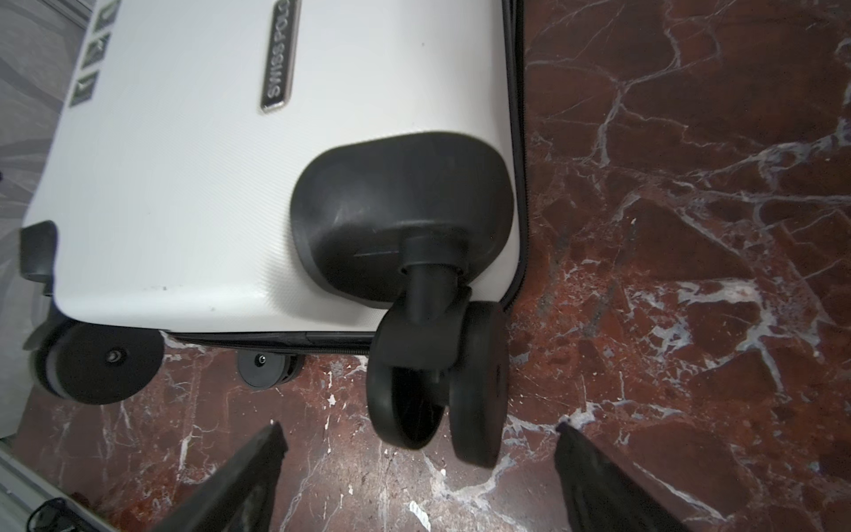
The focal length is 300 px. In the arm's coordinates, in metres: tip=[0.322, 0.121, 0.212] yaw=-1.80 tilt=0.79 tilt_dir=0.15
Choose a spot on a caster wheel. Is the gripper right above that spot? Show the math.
Caster wheel: pixel (479, 383)
Where the gripper would land: (442, 415)
Error right in the image: about 0.022 m
Error up in the image: about 0.016 m
Image right, in the arm's axes = (cos(yaw), sin(yaw)) = (cos(-1.80), sin(-1.80)) = (-0.227, -0.974)
Image up, in the arm's axes = (-sin(yaw), cos(yaw)) = (0.974, -0.227)
Move = error right * image right + error up * image up = 0.022 * (-0.227, -0.974) + 0.016 * (0.974, -0.227) = (0.011, -0.025) m
New position = tip + move = (0.322, 0.121) + (0.011, -0.025) = (0.333, 0.096) m
Distance to move = sqrt(0.011^2 + (-0.025)^2) = 0.027 m
Lined up (within 0.02 m)? 0.027 >= 0.02, so no
